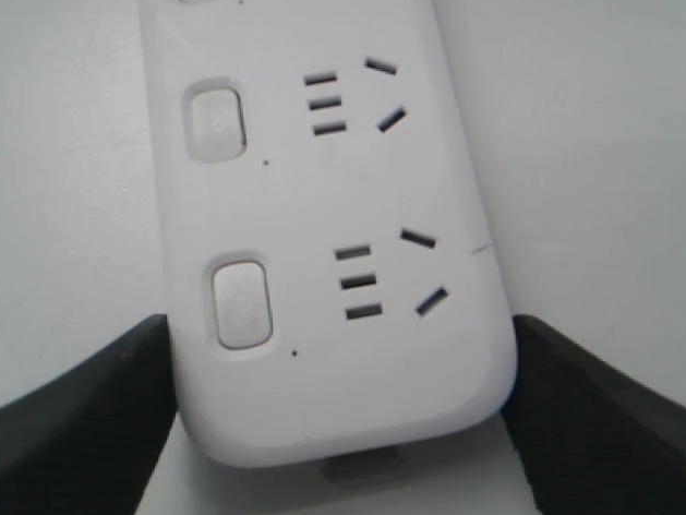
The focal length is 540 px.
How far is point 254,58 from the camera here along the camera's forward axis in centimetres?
13.6

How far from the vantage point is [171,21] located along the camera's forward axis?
5.50 inches

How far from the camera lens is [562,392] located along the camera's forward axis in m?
0.102

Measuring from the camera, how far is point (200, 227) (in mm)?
127

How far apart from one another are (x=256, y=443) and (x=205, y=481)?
34mm

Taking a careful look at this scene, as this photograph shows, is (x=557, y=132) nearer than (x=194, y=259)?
No

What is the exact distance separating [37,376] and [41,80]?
3.41 inches

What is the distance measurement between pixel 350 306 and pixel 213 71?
0.070 metres

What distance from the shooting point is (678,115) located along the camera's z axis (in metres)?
0.156

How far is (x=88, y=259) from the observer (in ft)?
0.488

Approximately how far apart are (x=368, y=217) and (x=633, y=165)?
8.3cm

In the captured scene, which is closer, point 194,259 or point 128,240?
point 194,259

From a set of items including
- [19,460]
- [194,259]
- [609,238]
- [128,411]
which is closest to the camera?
[19,460]

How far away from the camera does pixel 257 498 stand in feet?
0.449

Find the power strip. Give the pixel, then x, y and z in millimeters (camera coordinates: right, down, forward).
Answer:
(321, 191), at (-5, -16, 127)

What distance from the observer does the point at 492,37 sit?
0.532 feet

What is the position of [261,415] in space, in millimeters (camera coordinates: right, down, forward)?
(-17, 33, 114)

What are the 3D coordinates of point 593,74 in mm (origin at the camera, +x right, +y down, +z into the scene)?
(75, -54, 159)
